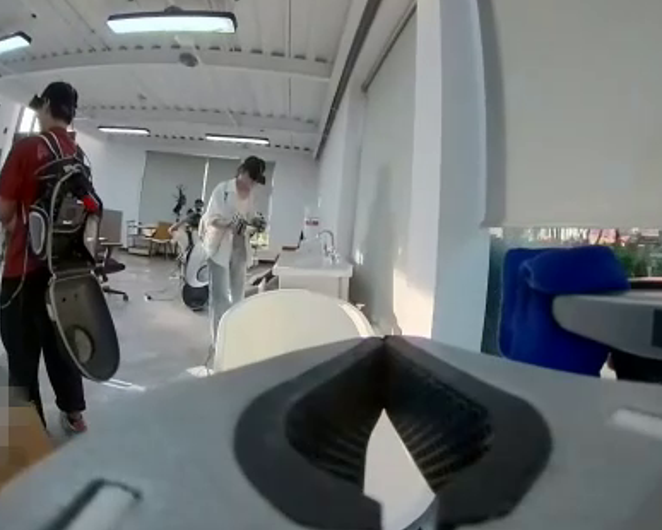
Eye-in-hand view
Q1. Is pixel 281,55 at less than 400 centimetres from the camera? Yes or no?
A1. yes

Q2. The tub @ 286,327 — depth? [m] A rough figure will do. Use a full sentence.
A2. The tub @ 286,327 appears at a camera distance of 1.40 metres.

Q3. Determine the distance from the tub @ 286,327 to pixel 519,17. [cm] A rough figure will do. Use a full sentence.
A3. distance from the tub @ 286,327 to pixel 519,17 is roughly 165 centimetres

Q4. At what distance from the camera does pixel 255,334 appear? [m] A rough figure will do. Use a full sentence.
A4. Pixel 255,334 sits 1.30 metres from the camera.

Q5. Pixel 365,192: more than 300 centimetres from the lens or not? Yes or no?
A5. no

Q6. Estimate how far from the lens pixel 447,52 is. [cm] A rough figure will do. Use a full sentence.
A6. The z-distance from the camera to pixel 447,52 is 60 centimetres.

